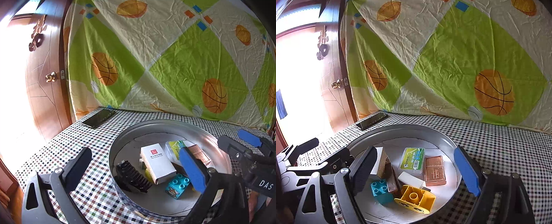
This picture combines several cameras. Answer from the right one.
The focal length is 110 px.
What distance is there between the copper case located at (435, 169) and the floss pick box located at (413, 160)?
Options: 52 mm | 77 mm
Answer: 52 mm
Compare the depth of the white eraser-like block located at (411, 179) and the copper case located at (435, 169); which is closer to the camera?
Options: the white eraser-like block | the copper case
Answer: the white eraser-like block
Which one's further back, the yellow brick located at (415, 199) or the floss pick box located at (413, 160)?
Options: the yellow brick | the floss pick box
Answer: the floss pick box
Length of the straight line joining the spot at (424, 86) and the white eraser-like block located at (411, 179)?
Options: 349 mm | 586 mm
Answer: 349 mm
Can you tell me whether the spot at (377, 117) or the spot at (323, 102) is closer to the camera?
Options: the spot at (377, 117) | the spot at (323, 102)
Answer: the spot at (377, 117)
Is distance camera to the spot at (366, 63) smaller than 850 mm?
Options: Yes | No
Answer: Yes
